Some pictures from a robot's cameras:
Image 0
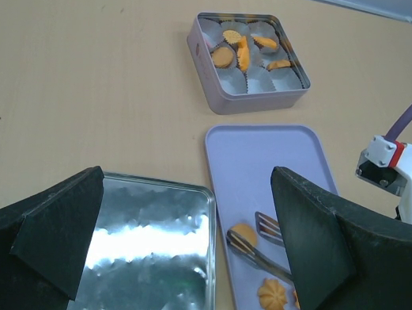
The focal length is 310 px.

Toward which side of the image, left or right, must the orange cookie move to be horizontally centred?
left
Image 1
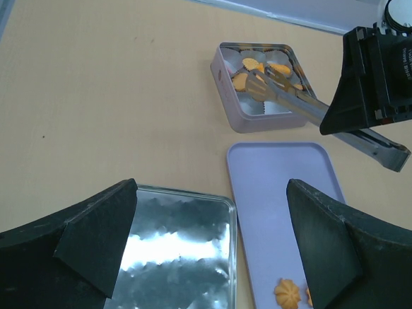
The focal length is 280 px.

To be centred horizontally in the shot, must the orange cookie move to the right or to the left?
left
